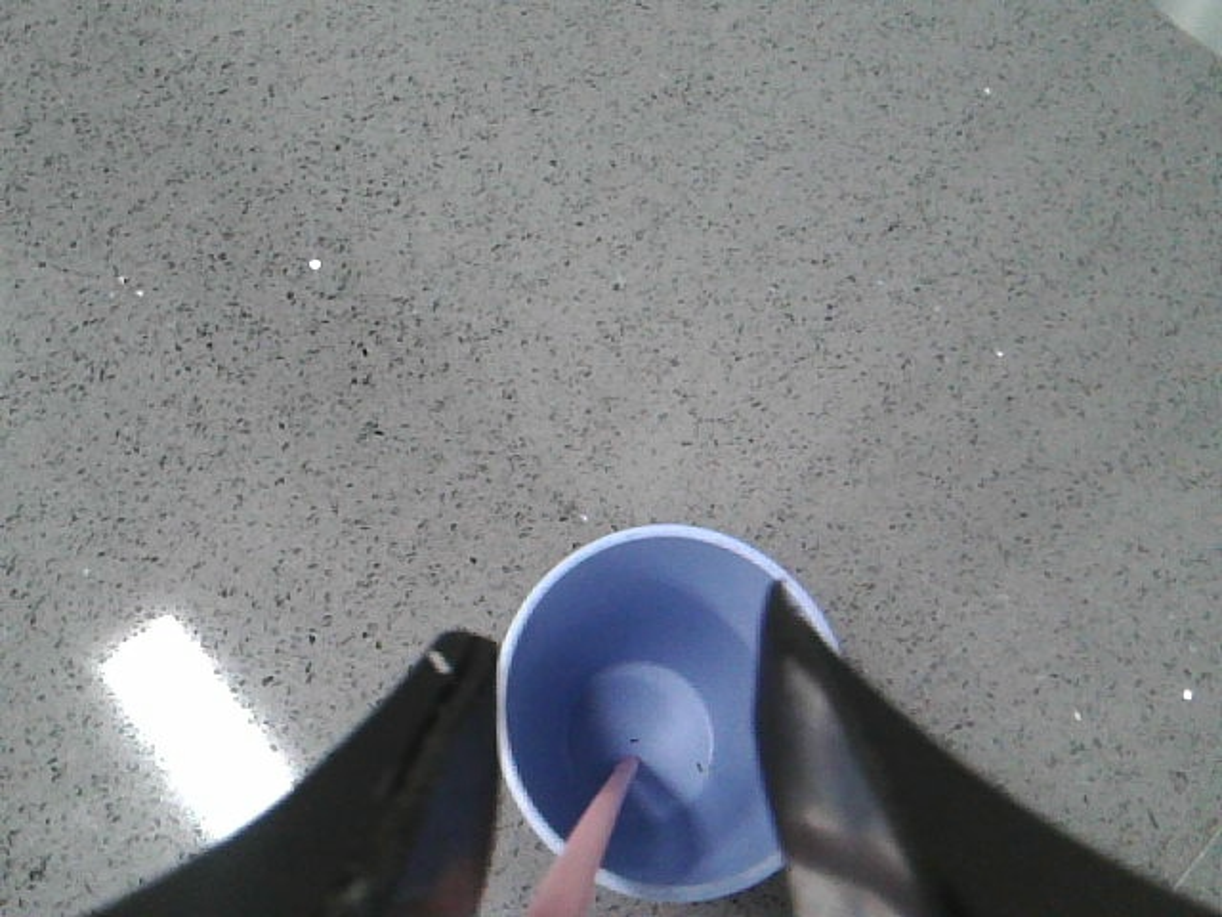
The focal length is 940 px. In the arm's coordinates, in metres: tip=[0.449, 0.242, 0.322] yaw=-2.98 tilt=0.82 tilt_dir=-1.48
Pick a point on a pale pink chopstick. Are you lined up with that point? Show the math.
Pale pink chopstick: pixel (566, 889)
Where the gripper would land if lowered straight down: (594, 786)
Error right in the image ≈ -0.007 m
Error up in the image ≈ -0.021 m
Image right, in the arm's axes = (cos(yaw), sin(yaw)) = (cos(-2.98), sin(-2.98)) = (-0.987, -0.161)
Image up, in the arm's axes = (-sin(yaw), cos(yaw)) = (0.161, -0.987)
Move = error right · image right + error up · image up = -0.007 · (-0.987, -0.161) + (-0.021) · (0.161, -0.987) = (0.004, 0.022) m
Target = tip + move = (0.449, 0.242) + (0.004, 0.022) = (0.453, 0.264) m
Length of the move = √(0.004² + 0.022²) = 0.022 m
Lined up (within 0.02 m)? 0.022 ≥ 0.02, so no
